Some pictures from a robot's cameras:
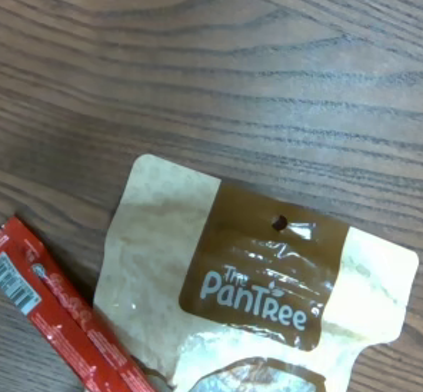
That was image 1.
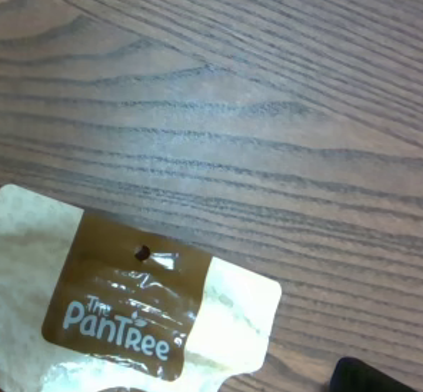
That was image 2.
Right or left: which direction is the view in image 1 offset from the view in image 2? left
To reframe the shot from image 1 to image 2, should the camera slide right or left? right
